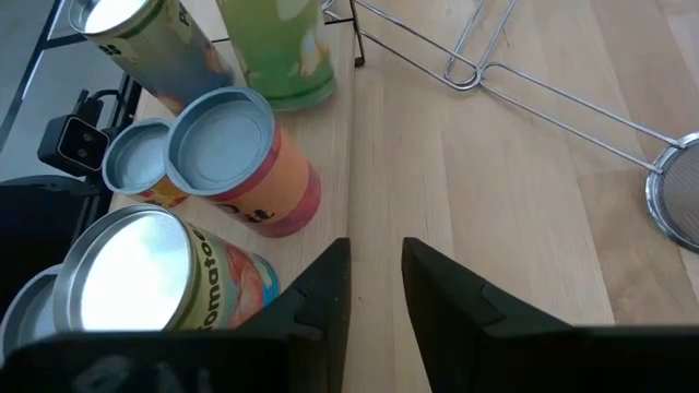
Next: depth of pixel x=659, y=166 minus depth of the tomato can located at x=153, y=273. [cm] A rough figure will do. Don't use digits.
eight centimetres
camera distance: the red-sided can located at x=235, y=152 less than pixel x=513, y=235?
yes
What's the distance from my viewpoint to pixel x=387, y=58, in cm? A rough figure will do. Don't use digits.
thirty-four centimetres
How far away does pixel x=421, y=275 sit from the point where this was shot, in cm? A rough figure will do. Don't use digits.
nine centimetres
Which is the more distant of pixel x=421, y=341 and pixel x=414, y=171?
pixel x=414, y=171
